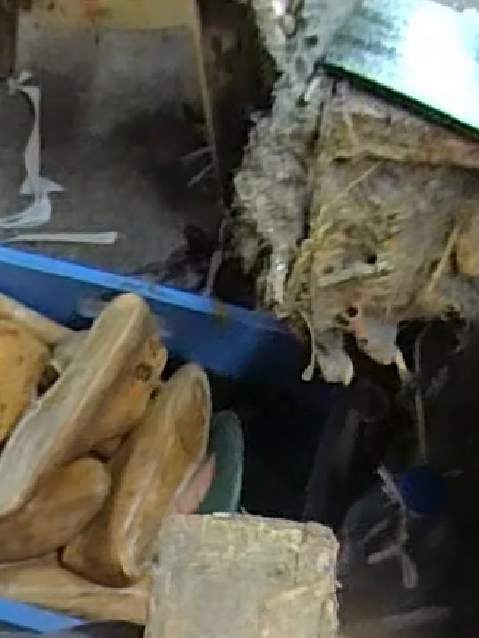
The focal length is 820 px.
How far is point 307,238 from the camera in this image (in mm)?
396

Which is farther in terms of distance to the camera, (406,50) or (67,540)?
(67,540)

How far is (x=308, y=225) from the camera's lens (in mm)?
393

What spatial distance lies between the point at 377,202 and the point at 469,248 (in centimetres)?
7.2

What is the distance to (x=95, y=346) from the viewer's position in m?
0.79

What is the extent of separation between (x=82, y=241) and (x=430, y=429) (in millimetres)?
813

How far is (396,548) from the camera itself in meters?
0.52

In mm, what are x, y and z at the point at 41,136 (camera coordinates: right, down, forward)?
(-316, -288, 1359)

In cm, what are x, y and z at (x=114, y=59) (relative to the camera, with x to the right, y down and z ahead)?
(-21.1, -43.6, 145.5)

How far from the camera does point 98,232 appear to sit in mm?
1234

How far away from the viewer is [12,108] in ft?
4.51

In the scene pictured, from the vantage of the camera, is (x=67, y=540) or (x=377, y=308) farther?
(x=67, y=540)

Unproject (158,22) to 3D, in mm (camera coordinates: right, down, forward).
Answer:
(-89, -325, 954)

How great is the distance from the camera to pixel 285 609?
375mm

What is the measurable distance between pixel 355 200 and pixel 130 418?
0.46m

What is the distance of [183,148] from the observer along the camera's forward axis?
50.96 inches

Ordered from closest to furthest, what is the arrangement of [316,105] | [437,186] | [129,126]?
[316,105], [437,186], [129,126]

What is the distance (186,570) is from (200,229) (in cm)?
83.5

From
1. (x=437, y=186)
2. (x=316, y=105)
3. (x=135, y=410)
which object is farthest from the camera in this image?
(x=135, y=410)

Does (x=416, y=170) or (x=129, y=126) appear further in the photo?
(x=129, y=126)

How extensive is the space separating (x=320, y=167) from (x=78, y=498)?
462 millimetres

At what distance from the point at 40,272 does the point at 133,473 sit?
0.886ft

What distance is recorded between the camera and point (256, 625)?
0.37 metres
